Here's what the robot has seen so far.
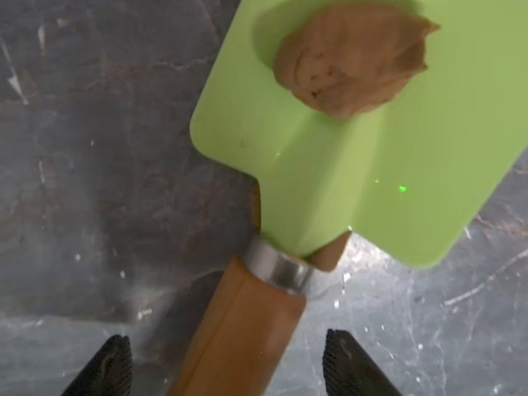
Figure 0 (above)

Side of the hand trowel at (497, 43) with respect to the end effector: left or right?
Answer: right
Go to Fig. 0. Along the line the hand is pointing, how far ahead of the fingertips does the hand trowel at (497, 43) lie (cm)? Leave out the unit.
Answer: 2.3
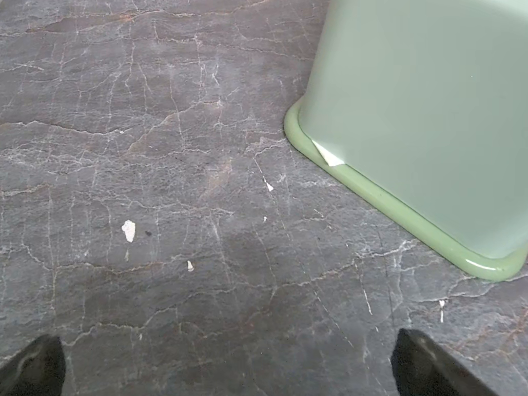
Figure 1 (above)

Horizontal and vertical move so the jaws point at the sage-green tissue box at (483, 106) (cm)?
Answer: 8.1 right, then 5.3 up
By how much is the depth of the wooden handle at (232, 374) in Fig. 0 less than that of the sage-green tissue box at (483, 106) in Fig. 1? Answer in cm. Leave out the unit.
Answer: 2.7
